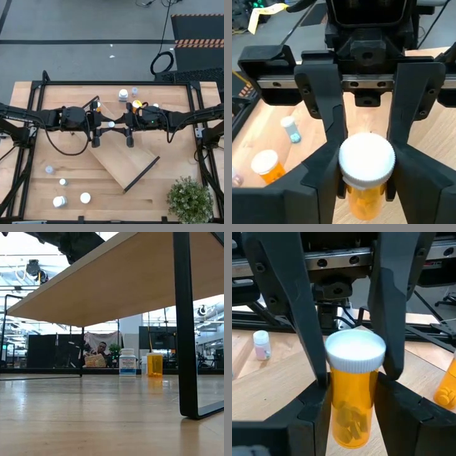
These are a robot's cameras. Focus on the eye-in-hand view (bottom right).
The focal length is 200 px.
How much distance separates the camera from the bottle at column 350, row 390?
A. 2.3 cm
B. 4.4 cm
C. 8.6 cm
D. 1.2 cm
C
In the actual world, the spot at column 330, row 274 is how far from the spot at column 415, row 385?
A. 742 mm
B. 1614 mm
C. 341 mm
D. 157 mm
D
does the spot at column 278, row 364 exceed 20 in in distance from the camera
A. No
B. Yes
A
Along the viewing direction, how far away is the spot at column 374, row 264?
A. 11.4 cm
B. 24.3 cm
A
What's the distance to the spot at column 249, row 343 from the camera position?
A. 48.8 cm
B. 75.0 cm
A
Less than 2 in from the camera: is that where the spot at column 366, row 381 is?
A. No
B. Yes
A
